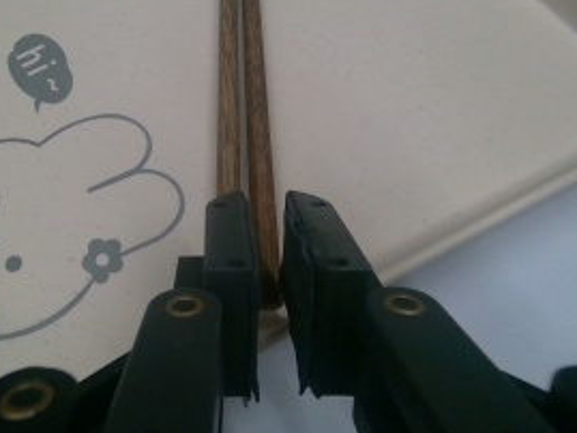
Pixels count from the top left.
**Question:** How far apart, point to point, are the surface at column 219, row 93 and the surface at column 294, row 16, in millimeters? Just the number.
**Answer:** 45

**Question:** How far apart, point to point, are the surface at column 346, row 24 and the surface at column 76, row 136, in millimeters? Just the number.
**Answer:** 101

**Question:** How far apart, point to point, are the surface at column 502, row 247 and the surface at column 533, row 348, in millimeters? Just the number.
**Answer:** 27

